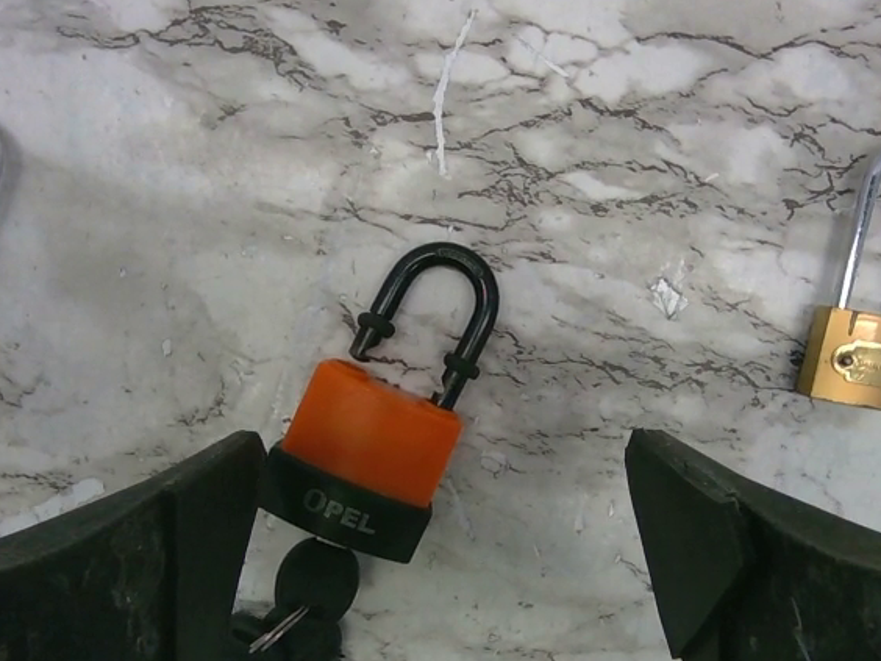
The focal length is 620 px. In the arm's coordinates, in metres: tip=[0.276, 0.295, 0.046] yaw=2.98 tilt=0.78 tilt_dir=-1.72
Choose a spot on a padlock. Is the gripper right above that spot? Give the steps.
Padlock: at (864, 357)
Spot straight below the gripper: (446, 432)
Gap right in the image ≈ 0.114 m
Gap up in the image ≈ 0.019 m
Image right, in the arm's axes = (cos(yaw), sin(yaw)) = (cos(2.98), sin(2.98)) = (-0.987, 0.161)
Image up, in the arm's axes = (-sin(yaw), cos(yaw)) = (-0.161, -0.987)
Move = gap right × image right + gap up × image up = 0.114 × (-0.987, 0.161) + 0.019 × (-0.161, -0.987) = (-0.116, 0.000) m
New position = tip + move = (0.276, 0.295) + (-0.116, 0.000) = (0.160, 0.295) m
Length of the move = √((-0.116)² + 0.000²) = 0.116 m
Lined up (within 0.02 m)? 0.116 ≥ 0.02, so no
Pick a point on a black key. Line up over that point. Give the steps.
Black key: at (319, 574)
Spot straight below the gripper: (446, 432)
Gap right in the image ≈ -0.036 m
Gap up in the image ≈ -0.041 m
Image right, in the arm's axes = (cos(yaw), sin(yaw)) = (cos(2.98), sin(2.98)) = (-0.987, 0.161)
Image up, in the arm's axes = (-sin(yaw), cos(yaw)) = (-0.161, -0.987)
Move = gap right × image right + gap up × image up = -0.036 × (-0.987, 0.161) + (-0.041) × (-0.161, -0.987) = (0.042, 0.035) m
New position = tip + move = (0.276, 0.295) + (0.042, 0.035) = (0.318, 0.330) m
Length of the move = √(0.042² + 0.035²) = 0.055 m
Lined up to begin with (within 0.02 m)? 0.055 ≥ 0.02, so no
